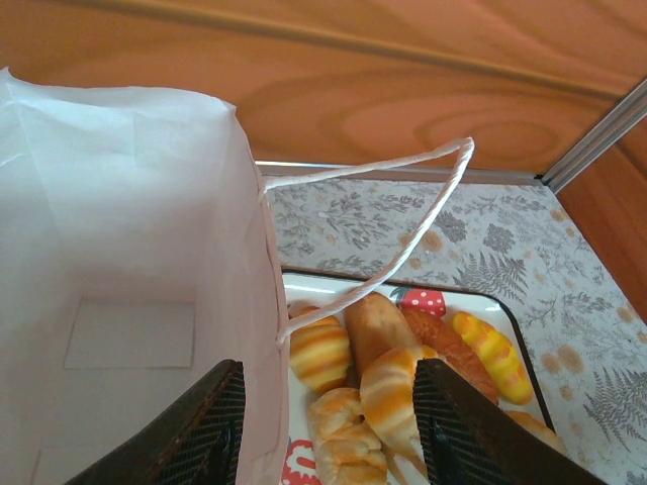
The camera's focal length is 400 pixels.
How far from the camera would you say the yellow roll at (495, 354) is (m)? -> 0.460 m
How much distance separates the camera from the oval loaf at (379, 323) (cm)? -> 42.3 cm
